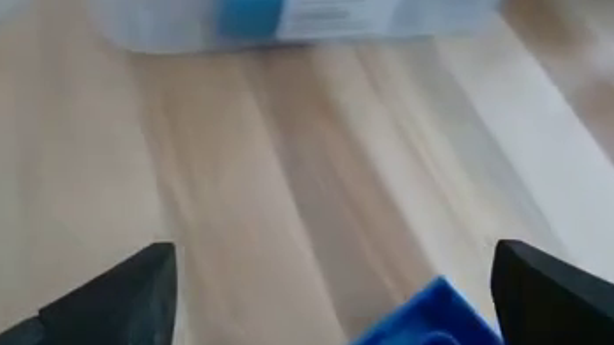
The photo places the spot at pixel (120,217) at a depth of 18.0 cm.
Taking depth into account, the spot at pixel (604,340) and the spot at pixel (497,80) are 19.1 cm apart.
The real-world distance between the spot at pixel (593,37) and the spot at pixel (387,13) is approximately 11.2 cm.
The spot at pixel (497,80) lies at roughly 25.0 cm from the camera.
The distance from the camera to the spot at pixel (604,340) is 7.5 cm.
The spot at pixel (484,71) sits 25.2 cm from the camera.
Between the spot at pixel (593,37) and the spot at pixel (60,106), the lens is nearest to the spot at pixel (60,106).
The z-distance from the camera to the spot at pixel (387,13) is 24.0 cm.
